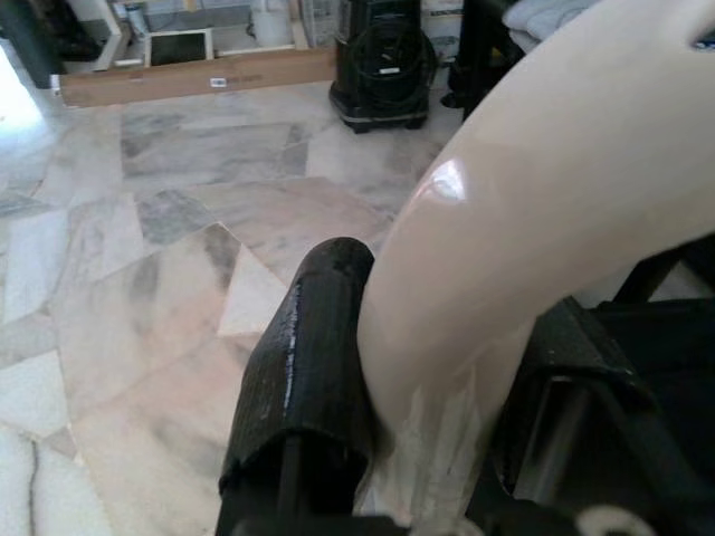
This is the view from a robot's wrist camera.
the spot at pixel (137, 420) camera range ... 81 cm
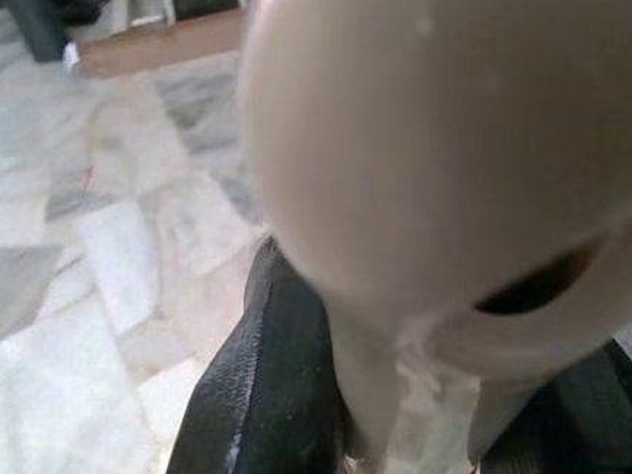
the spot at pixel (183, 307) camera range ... 110 cm
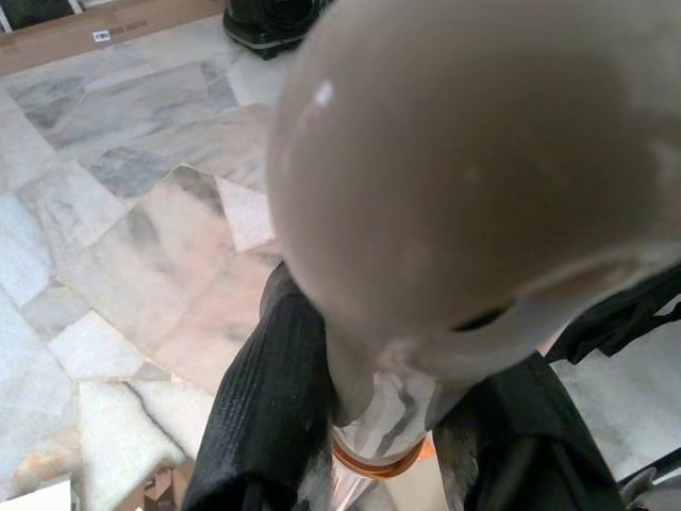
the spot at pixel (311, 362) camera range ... 8 cm
